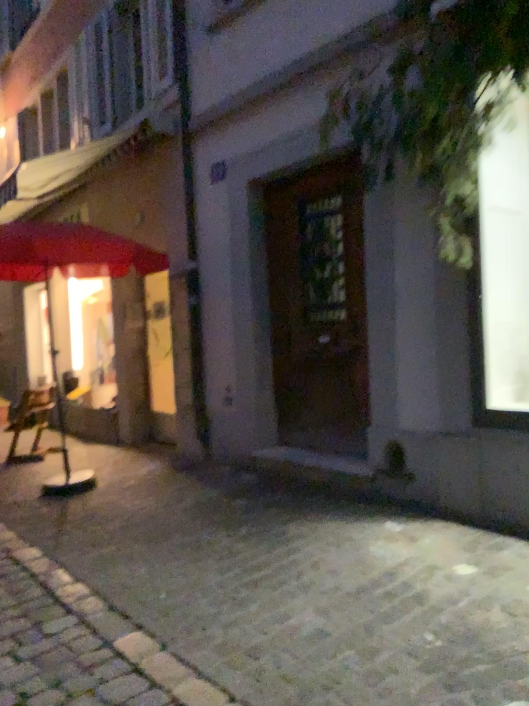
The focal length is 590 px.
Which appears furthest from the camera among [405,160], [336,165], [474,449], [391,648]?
[336,165]

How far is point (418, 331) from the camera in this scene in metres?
3.64

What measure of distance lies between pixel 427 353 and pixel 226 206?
2.27 meters

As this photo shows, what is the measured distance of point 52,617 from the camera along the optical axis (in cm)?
269

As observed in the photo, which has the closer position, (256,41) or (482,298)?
(482,298)

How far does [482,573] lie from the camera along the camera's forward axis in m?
2.71

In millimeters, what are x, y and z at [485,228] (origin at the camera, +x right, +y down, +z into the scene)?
(1381, -724, 3682)

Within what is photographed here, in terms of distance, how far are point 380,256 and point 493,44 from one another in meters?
1.35

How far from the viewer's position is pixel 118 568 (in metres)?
3.13

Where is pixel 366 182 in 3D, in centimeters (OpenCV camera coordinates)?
(66, -105, 381)

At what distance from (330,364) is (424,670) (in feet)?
8.68

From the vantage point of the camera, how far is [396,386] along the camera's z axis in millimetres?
3791

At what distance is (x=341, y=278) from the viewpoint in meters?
4.39

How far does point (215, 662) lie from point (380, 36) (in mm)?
3578

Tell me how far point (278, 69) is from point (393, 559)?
3.46 meters

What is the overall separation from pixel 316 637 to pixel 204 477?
95.7 inches

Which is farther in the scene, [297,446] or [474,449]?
[297,446]

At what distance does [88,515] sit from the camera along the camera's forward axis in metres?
4.02

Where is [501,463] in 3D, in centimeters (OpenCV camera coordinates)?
(132, 65, 327)

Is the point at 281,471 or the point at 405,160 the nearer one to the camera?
the point at 405,160

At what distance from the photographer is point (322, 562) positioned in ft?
9.72

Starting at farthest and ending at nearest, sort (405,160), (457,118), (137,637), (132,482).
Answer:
(132,482) → (405,160) → (457,118) → (137,637)

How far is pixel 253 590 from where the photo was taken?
2750 millimetres
